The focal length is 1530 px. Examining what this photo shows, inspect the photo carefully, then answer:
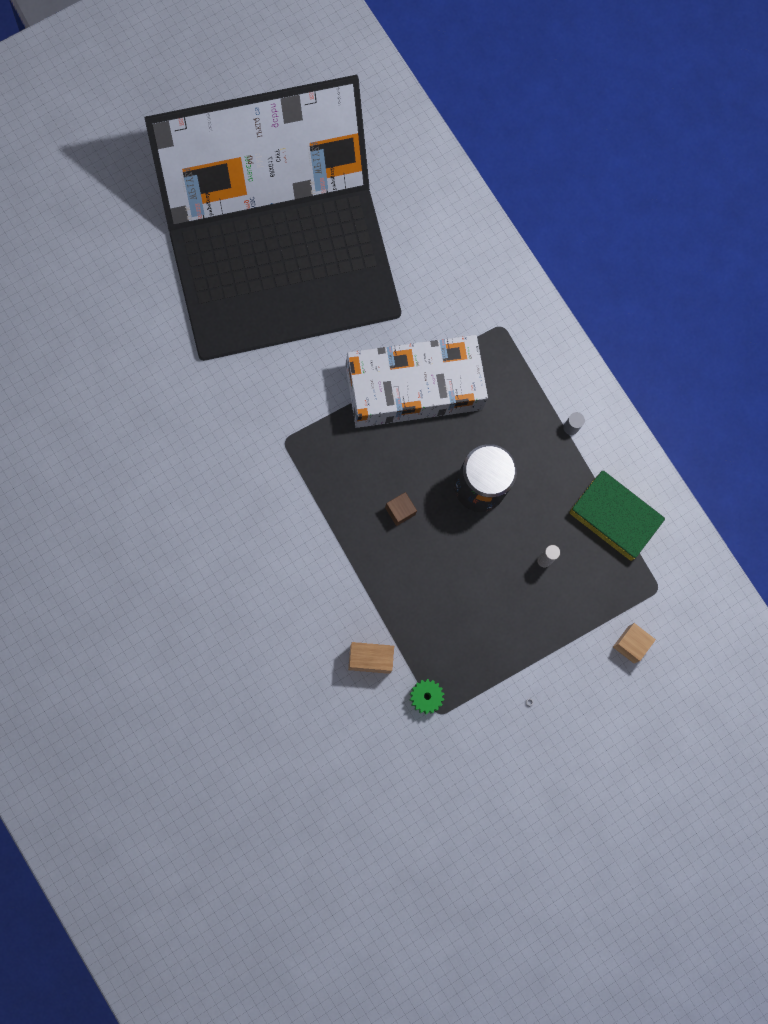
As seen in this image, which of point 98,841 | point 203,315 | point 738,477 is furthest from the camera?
point 738,477

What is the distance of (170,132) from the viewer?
2.104 m

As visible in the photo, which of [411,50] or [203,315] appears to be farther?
[411,50]

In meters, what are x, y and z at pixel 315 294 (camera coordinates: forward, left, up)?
(2.209, 0.099, 0.314)

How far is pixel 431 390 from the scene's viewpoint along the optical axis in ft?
7.014

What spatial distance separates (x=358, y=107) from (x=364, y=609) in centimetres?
70.5

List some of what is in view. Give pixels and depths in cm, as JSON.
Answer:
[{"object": "block", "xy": [634, 643], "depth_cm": 211.5}, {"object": "sponge", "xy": [617, 515], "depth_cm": 215.6}]

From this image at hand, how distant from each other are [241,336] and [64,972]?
1297mm

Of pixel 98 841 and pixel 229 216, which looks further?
pixel 229 216

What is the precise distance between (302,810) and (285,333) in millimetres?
673

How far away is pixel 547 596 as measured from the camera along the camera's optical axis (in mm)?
2157

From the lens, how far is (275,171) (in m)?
2.187

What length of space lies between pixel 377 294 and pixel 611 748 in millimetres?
727

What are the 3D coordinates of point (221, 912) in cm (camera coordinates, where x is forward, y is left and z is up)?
(204.2, 21.7, -53.5)

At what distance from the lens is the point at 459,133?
10.372 feet

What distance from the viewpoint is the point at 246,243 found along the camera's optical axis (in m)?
2.217

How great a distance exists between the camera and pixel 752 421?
3083mm

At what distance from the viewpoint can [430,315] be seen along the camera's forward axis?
2228 mm
